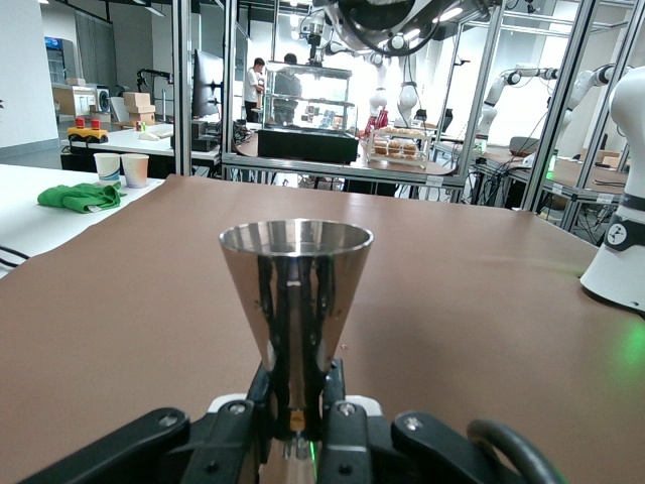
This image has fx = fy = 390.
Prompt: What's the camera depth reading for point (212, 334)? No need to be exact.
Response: 47 cm

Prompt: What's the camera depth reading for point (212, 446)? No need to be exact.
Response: 9 cm

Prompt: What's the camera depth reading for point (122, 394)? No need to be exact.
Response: 37 cm

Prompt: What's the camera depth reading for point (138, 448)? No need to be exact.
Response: 10 cm

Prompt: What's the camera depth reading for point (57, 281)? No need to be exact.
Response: 55 cm

